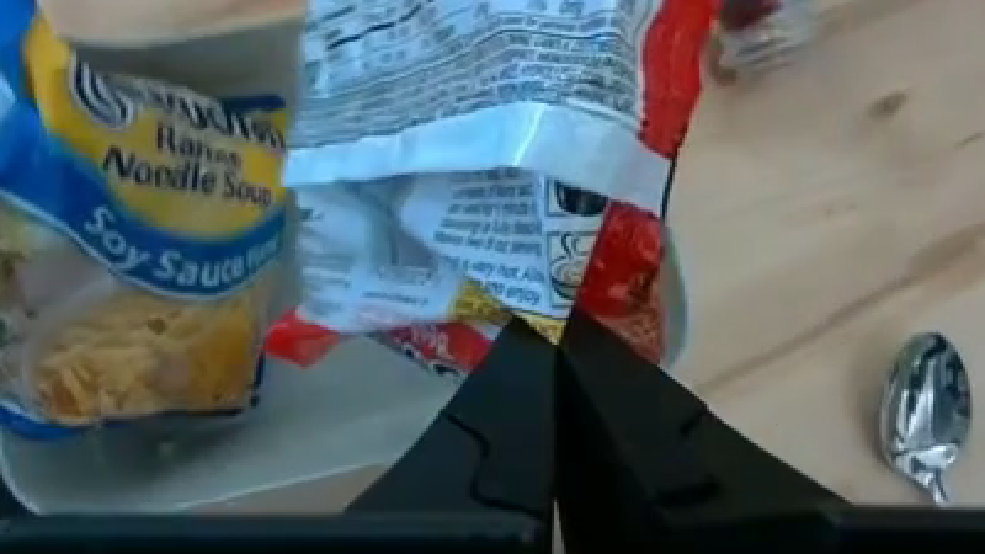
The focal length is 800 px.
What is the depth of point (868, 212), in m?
0.332
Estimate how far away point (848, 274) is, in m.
0.329
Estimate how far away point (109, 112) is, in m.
0.206
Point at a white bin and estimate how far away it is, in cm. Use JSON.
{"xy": [144, 469], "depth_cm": 26.6}
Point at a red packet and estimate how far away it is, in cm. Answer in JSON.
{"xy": [513, 25], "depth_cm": 10.2}
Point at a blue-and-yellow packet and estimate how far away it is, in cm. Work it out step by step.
Pixel: (97, 222)
Edge pixels: (52, 436), (144, 76)
Span in pixels = sqrt((144 - 52)^2 + (436 - 76)^2) = 372 px
Physical span: about 9.9 cm
Distance = focal length * physical span / span in pixels = 800 * 9.9 / 372 = 21.3 cm
